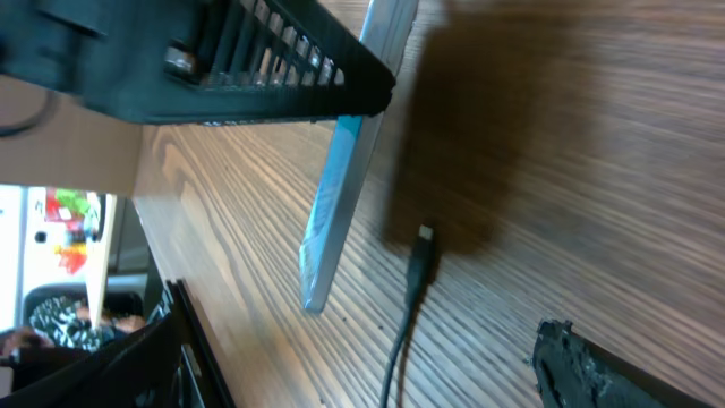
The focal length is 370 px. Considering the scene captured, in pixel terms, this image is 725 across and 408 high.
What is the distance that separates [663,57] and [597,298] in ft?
0.265

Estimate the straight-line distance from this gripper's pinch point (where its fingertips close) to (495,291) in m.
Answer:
0.081

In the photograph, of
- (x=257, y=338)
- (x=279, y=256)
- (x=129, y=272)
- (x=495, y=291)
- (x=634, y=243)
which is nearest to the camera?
(x=634, y=243)

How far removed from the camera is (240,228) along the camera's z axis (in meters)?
0.348

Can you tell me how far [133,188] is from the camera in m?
0.756

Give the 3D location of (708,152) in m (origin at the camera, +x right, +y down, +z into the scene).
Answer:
(0.102, -0.015, 0.106)

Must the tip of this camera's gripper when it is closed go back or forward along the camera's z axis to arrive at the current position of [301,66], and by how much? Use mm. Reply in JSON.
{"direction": "forward", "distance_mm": 20}

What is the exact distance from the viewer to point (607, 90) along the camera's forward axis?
126mm

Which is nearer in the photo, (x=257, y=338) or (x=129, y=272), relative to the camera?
(x=257, y=338)

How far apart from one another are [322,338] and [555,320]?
151mm

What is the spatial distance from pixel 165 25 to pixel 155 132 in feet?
2.036

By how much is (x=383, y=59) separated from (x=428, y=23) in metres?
0.057

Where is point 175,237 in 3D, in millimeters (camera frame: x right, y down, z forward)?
(-258, 48, 513)

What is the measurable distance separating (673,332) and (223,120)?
0.491 feet

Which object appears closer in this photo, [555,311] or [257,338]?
[555,311]

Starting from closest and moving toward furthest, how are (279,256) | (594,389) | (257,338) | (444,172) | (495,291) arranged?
(594,389)
(495,291)
(444,172)
(279,256)
(257,338)

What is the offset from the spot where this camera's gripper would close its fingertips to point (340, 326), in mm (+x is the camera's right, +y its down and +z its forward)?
(-11, 42, 134)

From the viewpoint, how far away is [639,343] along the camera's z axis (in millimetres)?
116

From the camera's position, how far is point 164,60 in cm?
9.9

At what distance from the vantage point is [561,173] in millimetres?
136

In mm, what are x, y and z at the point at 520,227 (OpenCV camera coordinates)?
(64, 10, 146)

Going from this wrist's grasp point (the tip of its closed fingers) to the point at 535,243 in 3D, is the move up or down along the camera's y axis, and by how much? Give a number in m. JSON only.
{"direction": "up", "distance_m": 0.019}

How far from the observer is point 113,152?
712 mm

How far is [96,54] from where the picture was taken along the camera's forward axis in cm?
9.3

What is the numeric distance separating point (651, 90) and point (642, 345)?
0.081m

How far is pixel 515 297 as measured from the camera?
146mm

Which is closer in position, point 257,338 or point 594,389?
point 594,389
